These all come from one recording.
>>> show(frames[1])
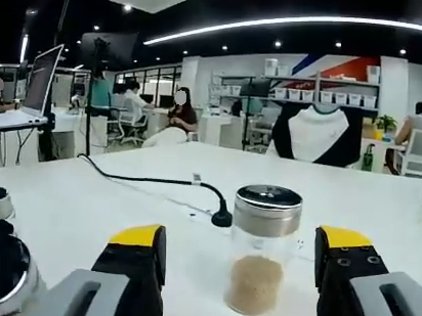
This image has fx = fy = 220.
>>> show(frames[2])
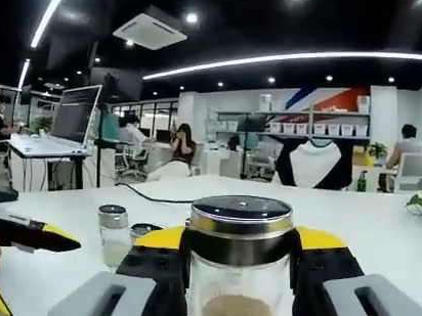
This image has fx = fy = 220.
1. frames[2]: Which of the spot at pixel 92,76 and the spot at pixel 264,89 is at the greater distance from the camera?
The spot at pixel 264,89.
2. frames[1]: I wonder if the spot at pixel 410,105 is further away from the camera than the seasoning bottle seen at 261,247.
Yes.
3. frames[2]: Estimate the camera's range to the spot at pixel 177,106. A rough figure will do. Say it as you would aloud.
Five hundred sixty-five centimetres.
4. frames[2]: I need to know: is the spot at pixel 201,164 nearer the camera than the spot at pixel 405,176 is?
No.
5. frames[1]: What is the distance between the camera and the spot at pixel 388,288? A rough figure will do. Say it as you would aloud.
Four centimetres.
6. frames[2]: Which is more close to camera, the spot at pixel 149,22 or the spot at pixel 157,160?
The spot at pixel 149,22.
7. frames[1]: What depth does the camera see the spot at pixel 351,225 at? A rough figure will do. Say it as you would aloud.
Thirty-two centimetres.
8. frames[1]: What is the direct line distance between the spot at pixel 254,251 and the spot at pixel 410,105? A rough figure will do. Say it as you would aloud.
Five hundred eight centimetres.
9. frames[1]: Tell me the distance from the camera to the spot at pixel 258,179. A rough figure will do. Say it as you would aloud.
Fifty-nine centimetres.
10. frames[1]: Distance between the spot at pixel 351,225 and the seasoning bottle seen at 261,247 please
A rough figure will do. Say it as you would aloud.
Twenty-eight centimetres.
